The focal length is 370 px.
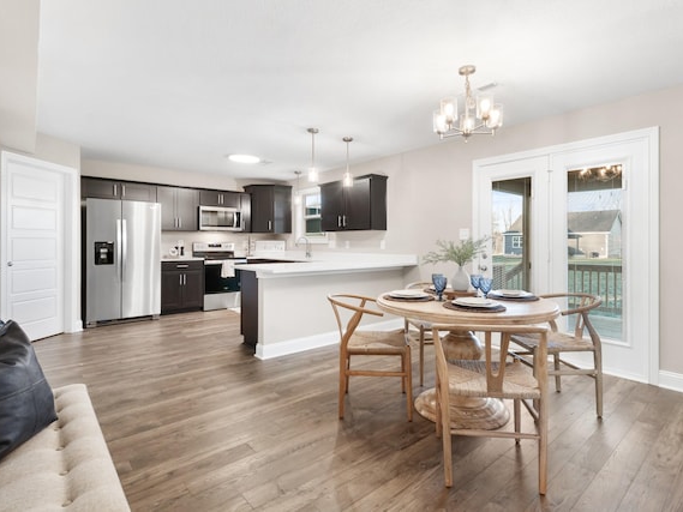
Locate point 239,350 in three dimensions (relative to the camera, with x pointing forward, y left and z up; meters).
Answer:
(3.77, 1.03, -0.96)

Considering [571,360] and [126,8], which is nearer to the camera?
[126,8]

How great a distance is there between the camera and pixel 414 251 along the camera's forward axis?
4670mm

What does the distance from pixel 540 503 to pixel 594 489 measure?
30 cm

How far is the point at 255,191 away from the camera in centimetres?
668

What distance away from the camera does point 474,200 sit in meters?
3.97

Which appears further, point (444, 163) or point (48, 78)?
point (444, 163)

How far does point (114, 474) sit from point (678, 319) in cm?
364

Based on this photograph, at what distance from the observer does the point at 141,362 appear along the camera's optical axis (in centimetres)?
342

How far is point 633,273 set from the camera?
2967 millimetres

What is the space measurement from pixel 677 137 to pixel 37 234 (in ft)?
20.1

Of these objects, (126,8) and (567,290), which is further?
(567,290)

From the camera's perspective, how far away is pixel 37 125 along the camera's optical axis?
3779mm

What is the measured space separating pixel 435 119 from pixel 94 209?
4551 millimetres

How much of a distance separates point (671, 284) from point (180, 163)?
5.91 meters

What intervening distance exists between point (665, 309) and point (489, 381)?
2167 mm

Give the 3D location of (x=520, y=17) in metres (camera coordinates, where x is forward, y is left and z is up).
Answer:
(1.92, -0.95, 1.27)

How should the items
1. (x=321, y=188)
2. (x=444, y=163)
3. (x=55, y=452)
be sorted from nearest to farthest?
(x=55, y=452) → (x=444, y=163) → (x=321, y=188)

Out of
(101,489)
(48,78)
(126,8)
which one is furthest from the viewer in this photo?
(48,78)

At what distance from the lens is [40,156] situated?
4.13 metres

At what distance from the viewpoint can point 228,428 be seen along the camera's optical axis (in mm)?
2212

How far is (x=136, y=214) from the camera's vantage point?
5190 millimetres

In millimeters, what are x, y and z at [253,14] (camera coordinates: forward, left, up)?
(1949, 458, 1269)
